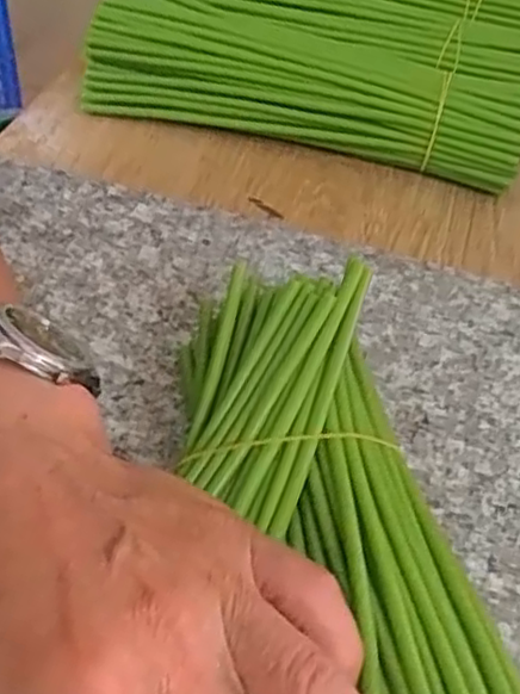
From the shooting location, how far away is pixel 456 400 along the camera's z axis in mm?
341

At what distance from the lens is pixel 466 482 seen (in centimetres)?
31.3

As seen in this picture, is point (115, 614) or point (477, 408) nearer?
point (115, 614)

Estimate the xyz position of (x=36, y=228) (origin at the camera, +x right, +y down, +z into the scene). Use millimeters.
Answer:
(-114, -61, 407)

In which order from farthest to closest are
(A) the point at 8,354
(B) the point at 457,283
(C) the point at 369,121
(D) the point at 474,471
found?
(C) the point at 369,121 > (B) the point at 457,283 > (D) the point at 474,471 > (A) the point at 8,354

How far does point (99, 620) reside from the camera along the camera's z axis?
194 mm

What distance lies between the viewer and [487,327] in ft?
1.230

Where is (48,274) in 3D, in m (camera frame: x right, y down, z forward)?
(-0.102, -0.035, 0.383)

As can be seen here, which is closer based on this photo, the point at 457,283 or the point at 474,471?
the point at 474,471

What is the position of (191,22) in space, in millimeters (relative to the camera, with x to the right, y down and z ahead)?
(-41, -194, 475)

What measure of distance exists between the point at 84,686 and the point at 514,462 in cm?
20.1

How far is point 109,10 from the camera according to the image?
0.472m

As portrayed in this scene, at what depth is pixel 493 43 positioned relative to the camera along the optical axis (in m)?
0.488

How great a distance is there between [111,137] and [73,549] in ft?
1.077

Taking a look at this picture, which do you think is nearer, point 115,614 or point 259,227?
point 115,614

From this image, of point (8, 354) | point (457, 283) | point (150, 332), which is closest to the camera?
point (8, 354)

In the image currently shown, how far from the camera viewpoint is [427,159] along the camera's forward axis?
1.484ft

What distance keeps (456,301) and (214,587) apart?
0.223m

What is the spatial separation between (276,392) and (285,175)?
221 mm

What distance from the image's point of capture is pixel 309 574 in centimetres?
22.7

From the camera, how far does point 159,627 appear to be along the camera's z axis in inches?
7.77

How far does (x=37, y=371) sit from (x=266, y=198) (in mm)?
220

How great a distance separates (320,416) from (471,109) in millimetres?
241
